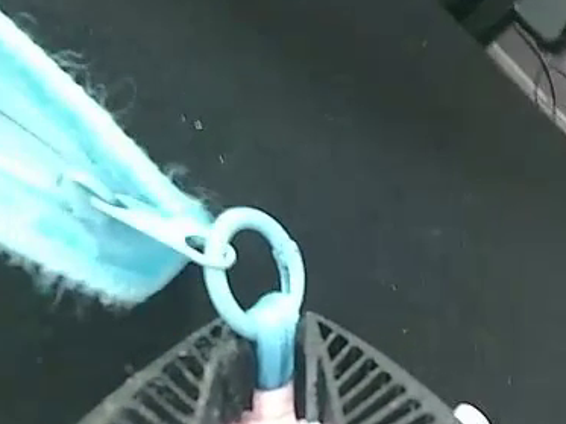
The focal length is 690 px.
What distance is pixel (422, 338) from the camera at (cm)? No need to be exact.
about 35 cm
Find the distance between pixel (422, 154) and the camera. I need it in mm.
about 403 mm
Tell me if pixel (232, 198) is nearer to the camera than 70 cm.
yep
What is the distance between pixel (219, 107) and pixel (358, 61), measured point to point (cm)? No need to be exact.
about 10 cm
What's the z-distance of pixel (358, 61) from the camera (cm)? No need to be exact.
about 41 cm
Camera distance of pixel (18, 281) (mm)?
about 293 mm
